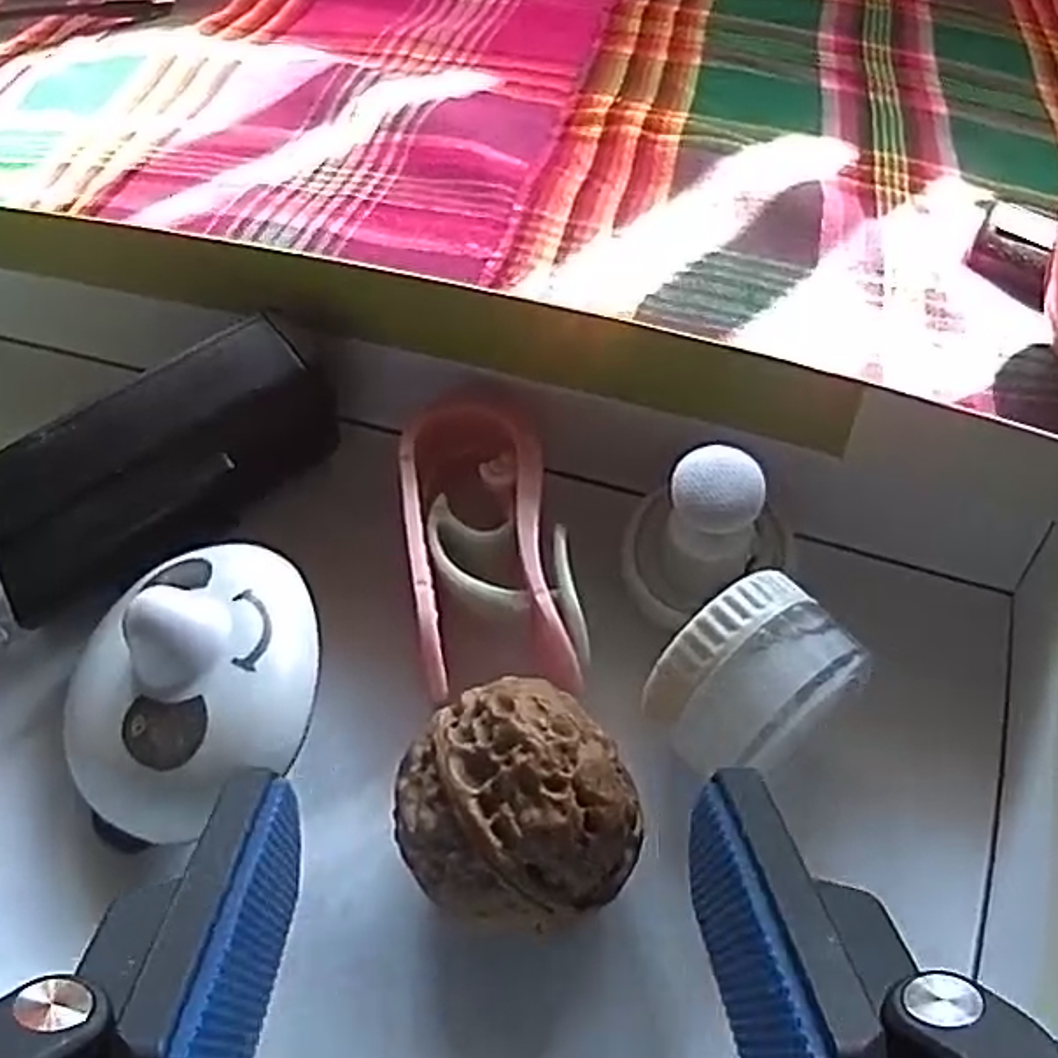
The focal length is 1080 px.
For horizontal centring in the photo, must the white knob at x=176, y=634 travel left or right? Right
Given the walnut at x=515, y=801, is the white knob left or right of it in the image? Left
Please say whether the walnut is too wide for gripper fingers that open to 51mm. True or false? False
Does the white knob need to move down or up in the image so that it reaches the walnut? Down
